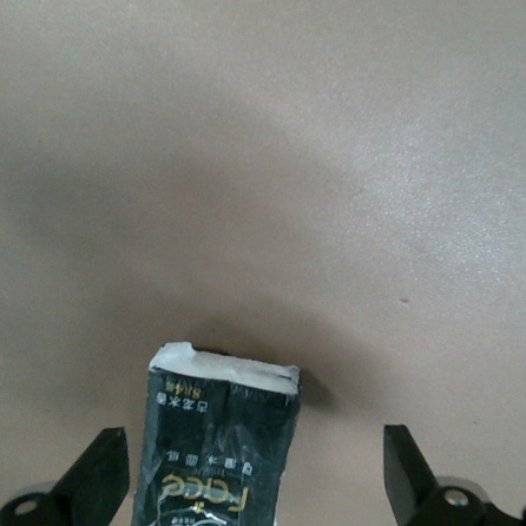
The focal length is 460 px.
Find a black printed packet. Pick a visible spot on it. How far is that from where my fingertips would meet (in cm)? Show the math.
Where the fingertips would meet: pixel (255, 436), depth ≈ 16.4 cm
Black printed packet: pixel (221, 411), depth ≈ 15.4 cm
Ahead = object depth - fingertip depth = 15.4 - 16.4 = -1.0 cm
Right of the fingertips ≈ -1.1 cm
Down from the fingertips ≈ -1.2 cm
Straight-line distance = sqrt(ahead^2 + right^2 + down^2) = sqrt((-1.0)^2 + (-1.1)^2 + (-1.2)^2) = 1.9 cm
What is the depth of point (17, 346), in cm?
18.0
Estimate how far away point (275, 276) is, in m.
0.17
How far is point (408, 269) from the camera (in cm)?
17.0
